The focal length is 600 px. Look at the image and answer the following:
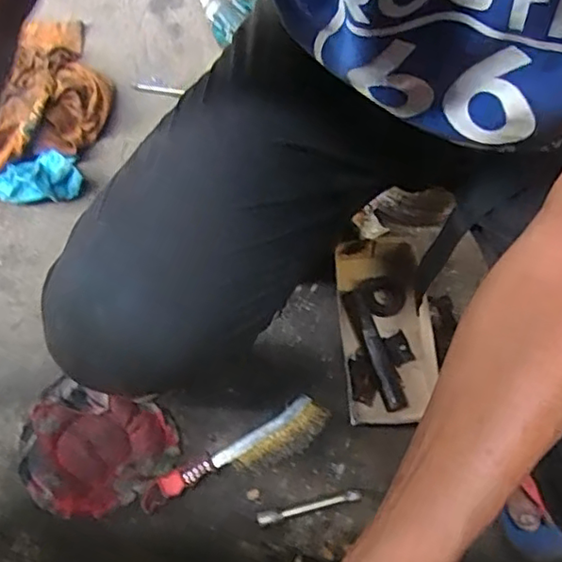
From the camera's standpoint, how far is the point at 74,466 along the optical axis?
71.4cm

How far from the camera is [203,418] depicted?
2.404 ft

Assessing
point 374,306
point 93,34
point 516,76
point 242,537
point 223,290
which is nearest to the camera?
point 516,76

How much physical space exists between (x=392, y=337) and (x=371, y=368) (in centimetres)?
5.1

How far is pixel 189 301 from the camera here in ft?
1.230

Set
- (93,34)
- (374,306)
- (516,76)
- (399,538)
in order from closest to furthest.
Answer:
1. (399,538)
2. (516,76)
3. (374,306)
4. (93,34)

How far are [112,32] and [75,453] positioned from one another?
62.0cm

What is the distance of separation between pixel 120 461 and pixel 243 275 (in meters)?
0.427

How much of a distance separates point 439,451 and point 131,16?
86.3 centimetres

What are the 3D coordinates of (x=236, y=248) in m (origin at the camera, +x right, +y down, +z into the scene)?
(-0.029, -0.021, 0.389)

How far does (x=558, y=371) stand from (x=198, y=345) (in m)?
0.211

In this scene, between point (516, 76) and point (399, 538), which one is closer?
point (399, 538)

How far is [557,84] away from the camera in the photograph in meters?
0.290

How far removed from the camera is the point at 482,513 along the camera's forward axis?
0.884ft

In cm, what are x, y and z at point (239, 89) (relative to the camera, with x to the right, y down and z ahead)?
(-3.0, -13.6, 42.4)

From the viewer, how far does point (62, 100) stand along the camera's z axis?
824mm

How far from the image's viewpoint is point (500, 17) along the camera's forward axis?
0.269 m

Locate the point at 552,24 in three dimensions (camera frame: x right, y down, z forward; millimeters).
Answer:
(117, -111, 257)

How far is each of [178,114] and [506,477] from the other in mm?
302

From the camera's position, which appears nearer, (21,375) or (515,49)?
(515,49)

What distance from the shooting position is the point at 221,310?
0.388 m

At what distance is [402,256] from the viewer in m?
0.786

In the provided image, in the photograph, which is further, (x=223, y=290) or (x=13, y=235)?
(x=13, y=235)
